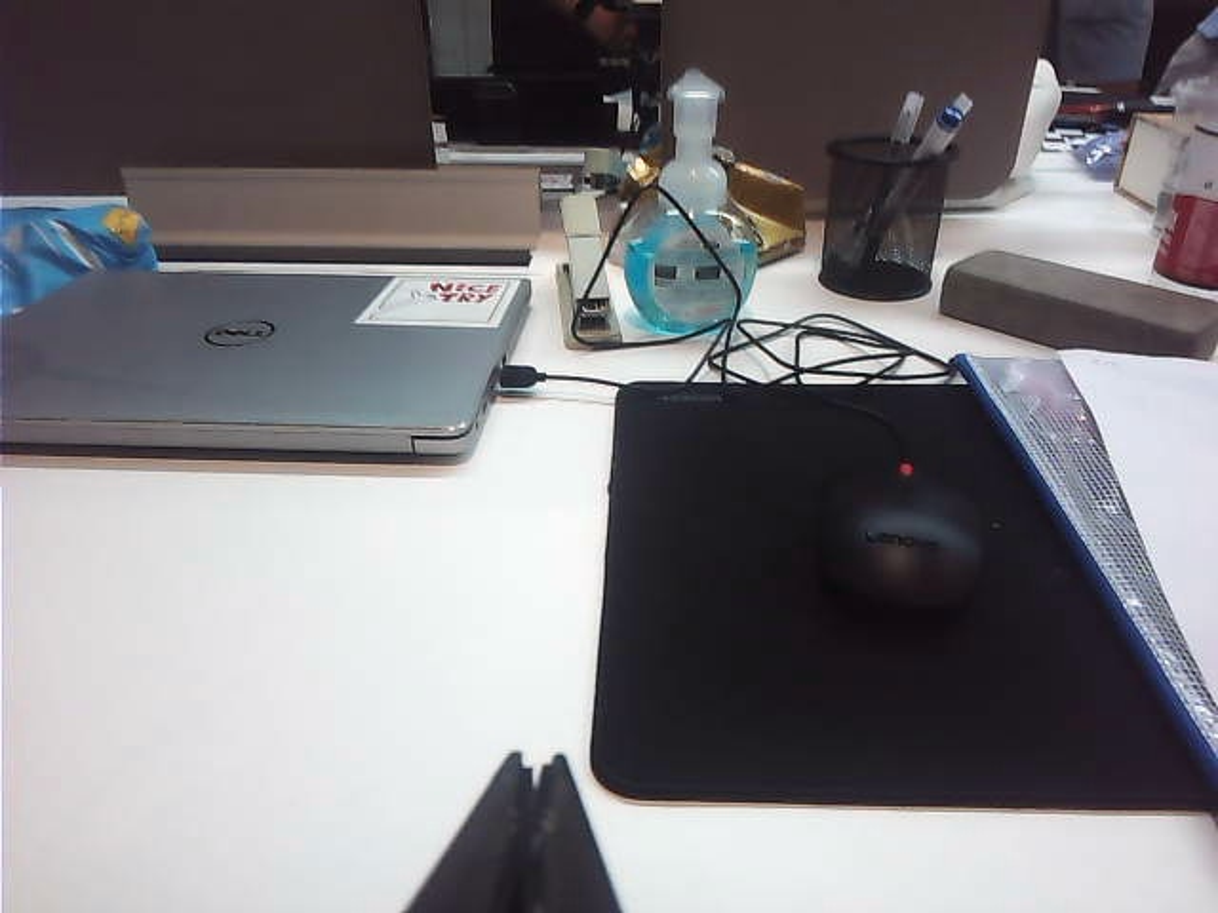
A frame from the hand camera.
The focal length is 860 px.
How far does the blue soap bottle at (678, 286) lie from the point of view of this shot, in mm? approx. 563 mm
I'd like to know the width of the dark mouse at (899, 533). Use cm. approx. 6.1 cm
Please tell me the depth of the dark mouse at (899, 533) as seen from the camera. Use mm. approx. 335 mm
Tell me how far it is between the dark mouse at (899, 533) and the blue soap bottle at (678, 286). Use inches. approx. 10.9 in
